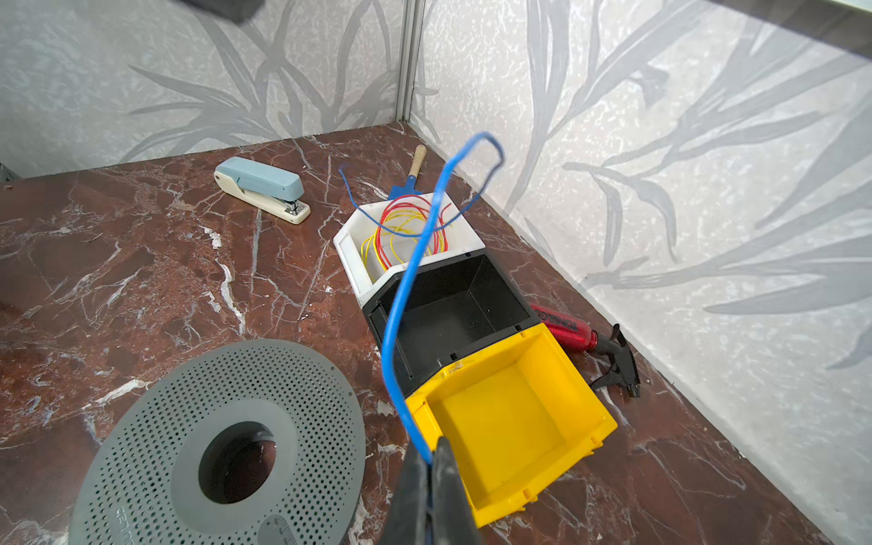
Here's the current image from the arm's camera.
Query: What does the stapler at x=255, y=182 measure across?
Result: 73 mm
